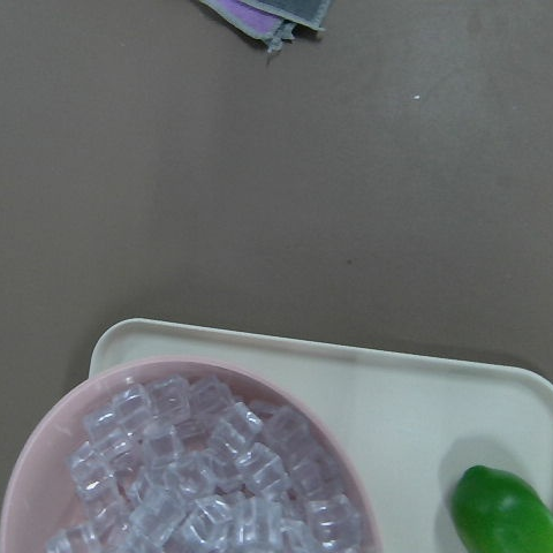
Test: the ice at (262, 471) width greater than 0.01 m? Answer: yes
